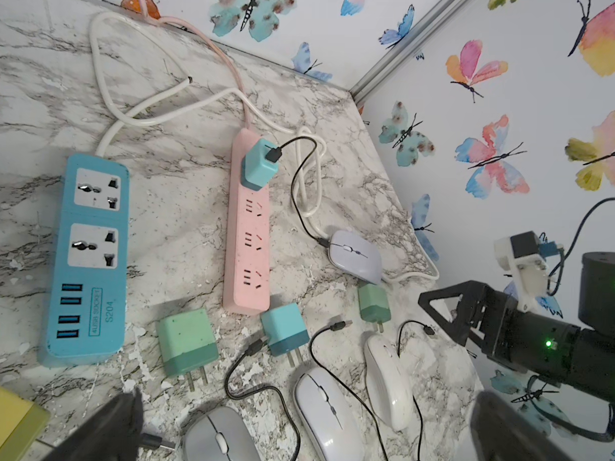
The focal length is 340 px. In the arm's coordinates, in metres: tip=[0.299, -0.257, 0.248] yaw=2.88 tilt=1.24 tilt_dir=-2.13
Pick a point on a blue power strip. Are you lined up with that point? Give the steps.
Blue power strip: at (86, 309)
Where the gripper would land, going straight down: (82, 459)
Gap right in the picture ~ -0.036 m
Gap up in the picture ~ 0.083 m
Picture right, in the arm's axes = (cos(yaw), sin(yaw)) = (cos(2.88), sin(2.88)) = (-0.966, 0.259)
Picture up, in the arm's axes = (-sin(yaw), cos(yaw)) = (-0.259, -0.966)
Move = gap right * picture right + gap up * picture up = -0.036 * (-0.966, 0.259) + 0.083 * (-0.259, -0.966) = (0.013, -0.090) m
Target = tip + move = (0.299, -0.257) + (0.013, -0.090) = (0.312, -0.347) m
Distance to move = sqrt(0.013**2 + (-0.090)**2) = 0.091 m
Lined up (within 0.02 m)? 0.091 >= 0.02, so no
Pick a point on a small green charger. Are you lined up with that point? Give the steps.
Small green charger: at (186, 338)
Where the gripper would land, going straight down: (82, 459)
Gap right in the picture ~ 0.047 m
Gap up in the picture ~ 0.081 m
Picture right, in the arm's axes = (cos(yaw), sin(yaw)) = (cos(2.88), sin(2.88)) = (-0.966, 0.259)
Picture up, in the arm's axes = (-sin(yaw), cos(yaw)) = (-0.259, -0.966)
Move = gap right * picture right + gap up * picture up = 0.047 * (-0.966, 0.259) + 0.081 * (-0.259, -0.966) = (-0.066, -0.066) m
Target = tip + move = (0.299, -0.257) + (-0.066, -0.066) = (0.233, -0.323) m
Distance to move = sqrt((-0.066)**2 + (-0.066)**2) = 0.093 m
Lined up (within 0.02 m)? 0.093 >= 0.02, so no
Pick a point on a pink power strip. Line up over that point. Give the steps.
Pink power strip: at (247, 236)
Where the gripper would land, going straight down: (82, 459)
Gap right in the picture ~ 0.091 m
Gap up in the picture ~ 0.197 m
Picture right, in the arm's axes = (cos(yaw), sin(yaw)) = (cos(2.88), sin(2.88)) = (-0.966, 0.259)
Picture up, in the arm's axes = (-sin(yaw), cos(yaw)) = (-0.259, -0.966)
Move = gap right * picture right + gap up * picture up = 0.091 * (-0.966, 0.259) + 0.197 * (-0.259, -0.966) = (-0.139, -0.167) m
Target = tip + move = (0.299, -0.257) + (-0.139, -0.167) = (0.160, -0.424) m
Distance to move = sqrt((-0.139)**2 + (-0.167)**2) = 0.217 m
Lined up before moving (within 0.02 m)? 0.217 >= 0.02, so no
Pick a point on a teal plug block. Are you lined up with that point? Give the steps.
Teal plug block: at (284, 326)
Where the gripper would land, going straight down: (82, 459)
Gap right in the picture ~ 0.149 m
Gap up in the picture ~ 0.116 m
Picture right, in the arm's axes = (cos(yaw), sin(yaw)) = (cos(2.88), sin(2.88)) = (-0.966, 0.259)
Picture up, in the arm's axes = (-sin(yaw), cos(yaw)) = (-0.259, -0.966)
Move = gap right * picture right + gap up * picture up = 0.149 * (-0.966, 0.259) + 0.116 * (-0.259, -0.966) = (-0.174, -0.073) m
Target = tip + move = (0.299, -0.257) + (-0.174, -0.073) = (0.125, -0.330) m
Distance to move = sqrt((-0.174)**2 + (-0.073)**2) = 0.189 m
Lined up (within 0.02 m)? 0.189 >= 0.02, so no
